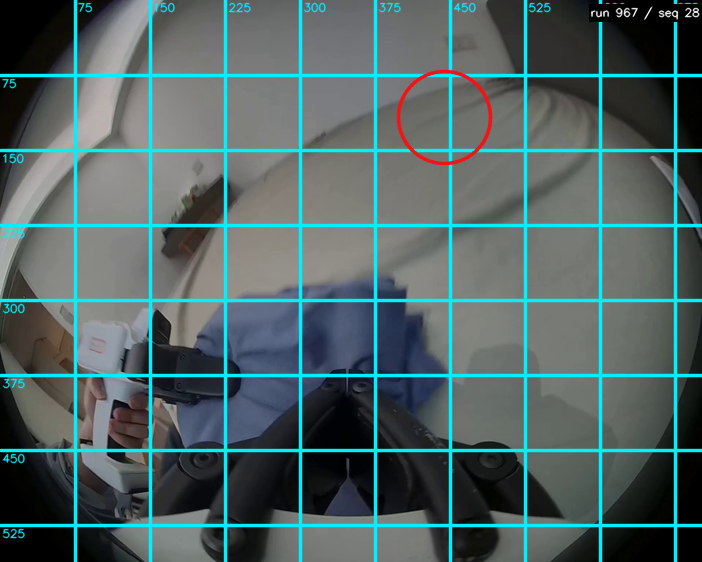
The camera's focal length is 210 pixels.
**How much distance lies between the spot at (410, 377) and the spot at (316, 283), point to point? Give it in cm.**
16.1 cm

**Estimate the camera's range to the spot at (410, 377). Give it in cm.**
12.4 cm

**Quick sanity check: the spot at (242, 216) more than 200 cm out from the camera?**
no

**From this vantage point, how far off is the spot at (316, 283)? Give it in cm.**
24.9 cm

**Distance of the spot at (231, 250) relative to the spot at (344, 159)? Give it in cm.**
41.4 cm

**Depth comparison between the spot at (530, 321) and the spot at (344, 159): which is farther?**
the spot at (344, 159)

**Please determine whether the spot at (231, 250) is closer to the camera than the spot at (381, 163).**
no

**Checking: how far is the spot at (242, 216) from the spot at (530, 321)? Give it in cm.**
91.9 cm

